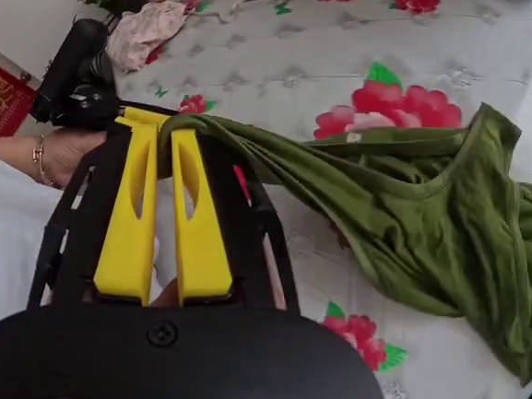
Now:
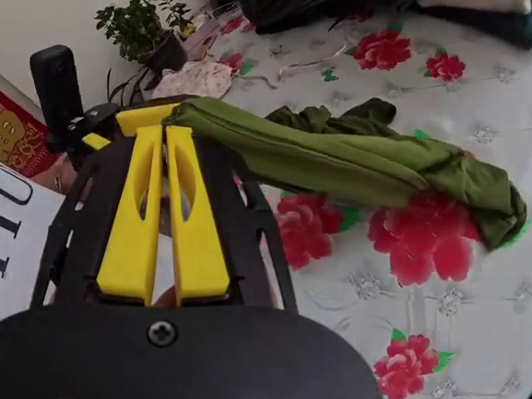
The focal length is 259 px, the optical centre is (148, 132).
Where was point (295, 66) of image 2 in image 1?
[249, 1]
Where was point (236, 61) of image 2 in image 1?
[194, 0]
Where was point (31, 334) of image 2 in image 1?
on the gripper
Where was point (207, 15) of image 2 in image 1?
out of view
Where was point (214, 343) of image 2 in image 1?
on the gripper
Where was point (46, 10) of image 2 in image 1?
out of view
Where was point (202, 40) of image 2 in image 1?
out of view
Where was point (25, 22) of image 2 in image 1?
out of view
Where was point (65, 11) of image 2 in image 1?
out of view
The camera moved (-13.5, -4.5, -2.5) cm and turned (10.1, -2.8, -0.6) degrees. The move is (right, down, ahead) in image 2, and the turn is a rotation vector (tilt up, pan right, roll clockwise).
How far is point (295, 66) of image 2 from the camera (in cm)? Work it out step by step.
In image 1: (249, 1)
Lens distortion: too large to triangulate
Estimated depth ≈ 72.0 cm
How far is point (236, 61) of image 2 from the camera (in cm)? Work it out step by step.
In image 1: (194, 0)
Lens distortion: too large to triangulate
Estimated depth ≈ 101.0 cm
